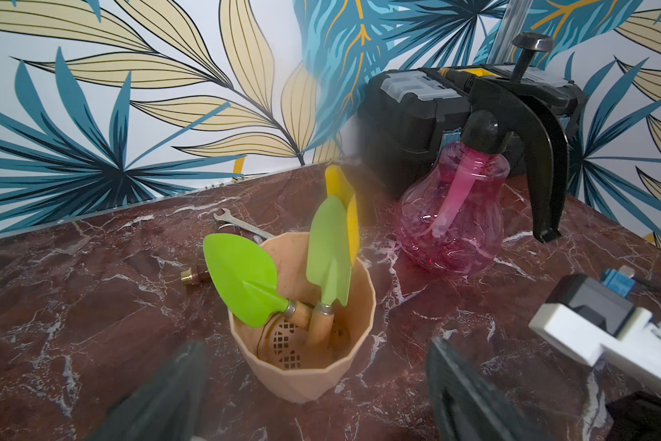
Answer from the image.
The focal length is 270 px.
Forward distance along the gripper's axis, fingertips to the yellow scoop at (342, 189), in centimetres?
Approx. 16 cm.
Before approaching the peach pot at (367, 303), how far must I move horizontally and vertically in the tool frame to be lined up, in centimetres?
It's 5 cm right and 12 cm down in the gripper's frame.
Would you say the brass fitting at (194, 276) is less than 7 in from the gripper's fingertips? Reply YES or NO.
NO.
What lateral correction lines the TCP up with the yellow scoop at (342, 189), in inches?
1 in right, roughly.
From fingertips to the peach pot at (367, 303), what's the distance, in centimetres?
Roughly 18 cm.
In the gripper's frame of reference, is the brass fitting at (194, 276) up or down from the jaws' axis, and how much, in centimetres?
Move 18 cm down.
